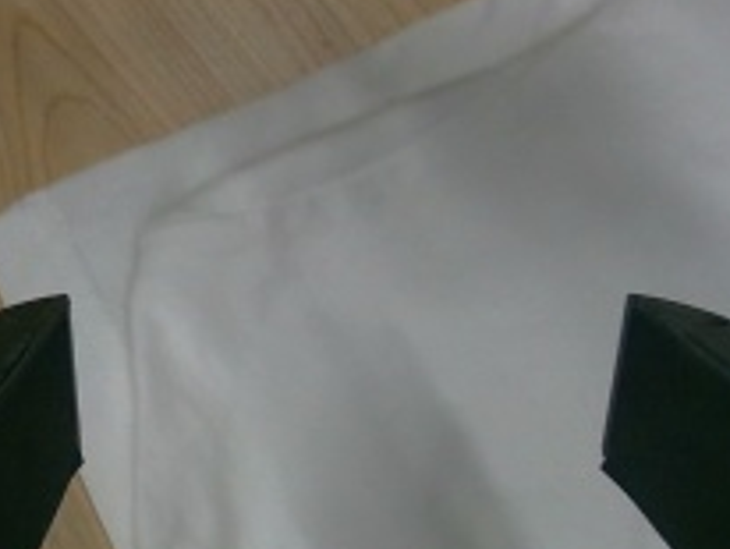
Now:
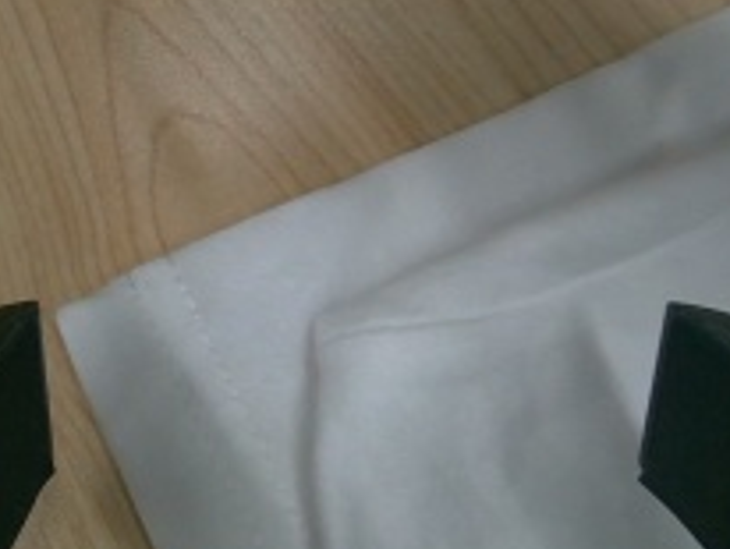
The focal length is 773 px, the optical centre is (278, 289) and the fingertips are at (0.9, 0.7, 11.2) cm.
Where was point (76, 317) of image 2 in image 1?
out of view
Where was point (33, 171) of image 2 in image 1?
out of view
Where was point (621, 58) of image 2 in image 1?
[375, 45]
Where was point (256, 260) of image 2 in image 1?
[110, 188]
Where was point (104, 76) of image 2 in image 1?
[14, 73]
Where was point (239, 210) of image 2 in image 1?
[100, 156]
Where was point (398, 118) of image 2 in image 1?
[215, 93]
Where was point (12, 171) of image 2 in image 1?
out of view
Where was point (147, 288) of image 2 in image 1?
[33, 208]
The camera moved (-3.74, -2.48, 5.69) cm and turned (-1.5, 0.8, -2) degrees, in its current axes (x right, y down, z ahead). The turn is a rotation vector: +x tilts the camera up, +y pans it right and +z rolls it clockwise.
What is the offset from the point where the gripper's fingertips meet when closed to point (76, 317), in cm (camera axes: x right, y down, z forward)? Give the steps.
In image 1: out of view, so can't triangulate
Depth by eye ≈ 12.2 cm
Right of the camera = (x − centre x) × depth / focal length = (76 − 278) × 12.2 / 773 = -3.2 cm
Down from the camera = (y − centre y) × depth / focal length = (317 − 289) × 12.2 / 773 = 0.4 cm
Offset = (right, down, depth) − fingertips = (-3.2, 0.4, 12.2) − (0.9, 0.7, 11.2) = (-4.1, -0.3, 1.0) cm
Between the fingers? maybe
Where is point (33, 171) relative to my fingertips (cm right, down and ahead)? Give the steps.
In image 1: out of view, so can't triangulate
Depth by eye ≈ 13.2 cm
Right of the camera = (x − centre x) × depth / focal length = (33 − 278) × 13.2 / 773 = -4.2 cm
Down from the camera = (y − centre y) × depth / focal length = (171 − 289) × 13.2 / 773 = -2.0 cm
Offset = (right, down, depth) − fingertips = (-4.2, -2.0, 13.2) − (0.9, 0.7, 11.2) = (-5.1, -2.7, 2.0) cm
Between the fingers? no
